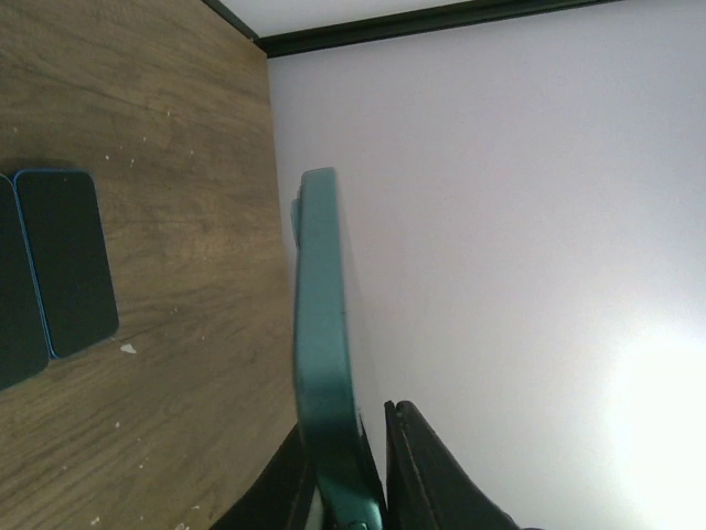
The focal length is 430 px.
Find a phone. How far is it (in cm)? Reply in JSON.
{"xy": [57, 199], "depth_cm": 33.8}
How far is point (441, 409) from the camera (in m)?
0.842
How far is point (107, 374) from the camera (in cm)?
39.0
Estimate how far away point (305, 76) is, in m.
0.818
